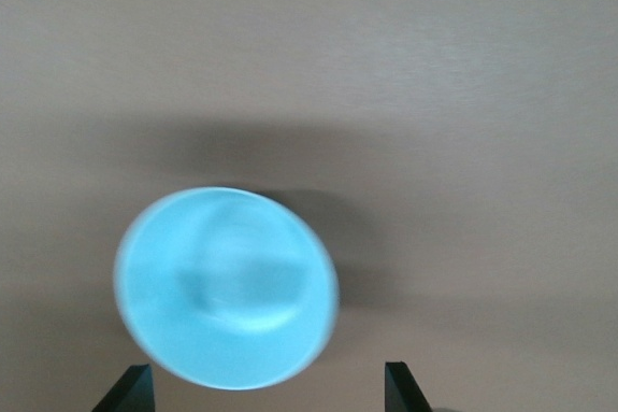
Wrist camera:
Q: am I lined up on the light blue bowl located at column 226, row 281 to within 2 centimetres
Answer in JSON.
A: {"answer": false}
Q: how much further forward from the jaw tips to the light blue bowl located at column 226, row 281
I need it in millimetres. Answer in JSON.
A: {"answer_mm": 114}
